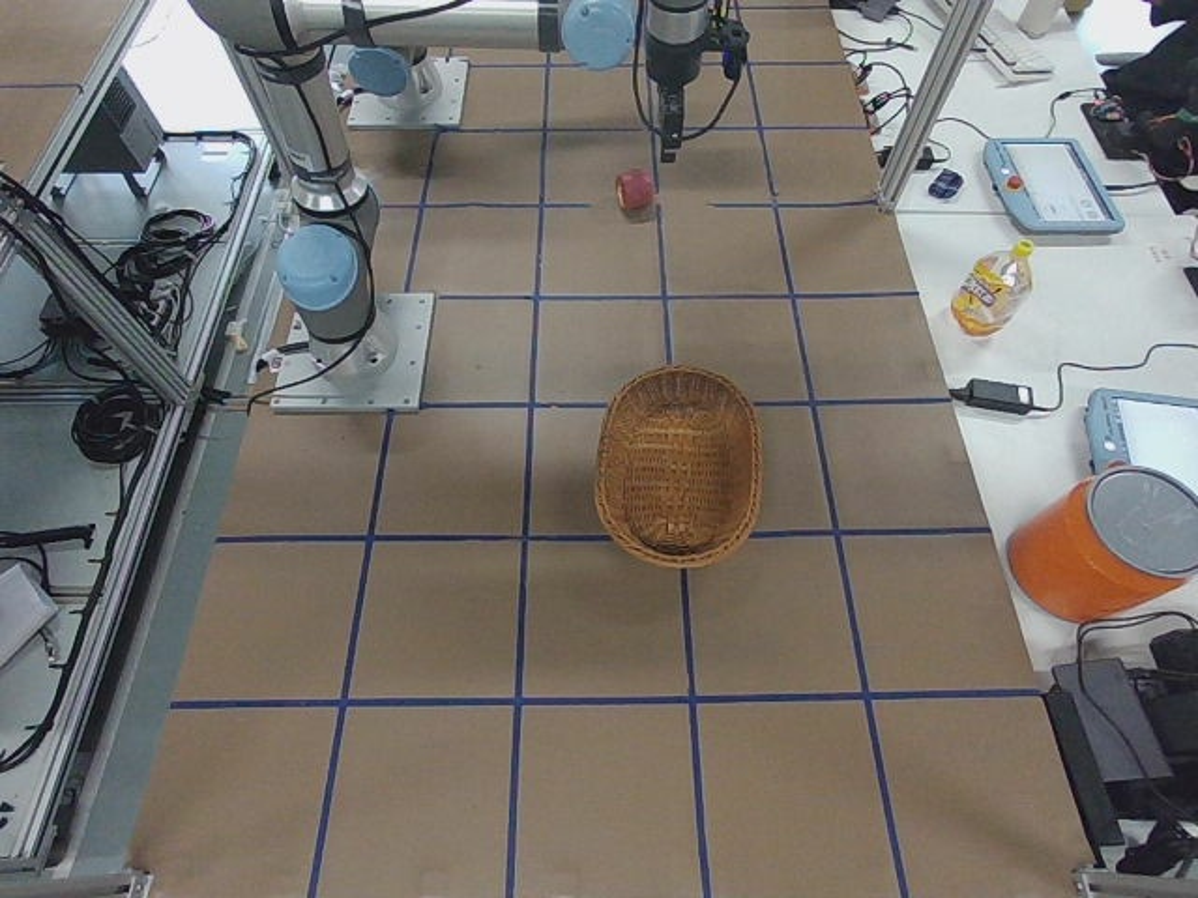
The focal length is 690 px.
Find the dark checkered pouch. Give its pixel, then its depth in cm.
(946, 184), 152.2 cm
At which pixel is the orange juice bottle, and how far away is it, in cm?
(994, 285), 124.4 cm
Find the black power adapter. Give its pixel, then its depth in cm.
(1015, 399), 125.5 cm
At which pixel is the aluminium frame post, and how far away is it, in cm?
(953, 38), 110.4 cm
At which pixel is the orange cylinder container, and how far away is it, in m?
(1103, 543), 0.918 m
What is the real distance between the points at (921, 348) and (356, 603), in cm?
103.7
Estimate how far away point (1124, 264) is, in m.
1.44
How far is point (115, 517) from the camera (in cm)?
178.0
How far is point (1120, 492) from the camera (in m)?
0.95
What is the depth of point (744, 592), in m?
1.02
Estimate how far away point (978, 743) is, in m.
0.91
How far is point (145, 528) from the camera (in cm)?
179.8
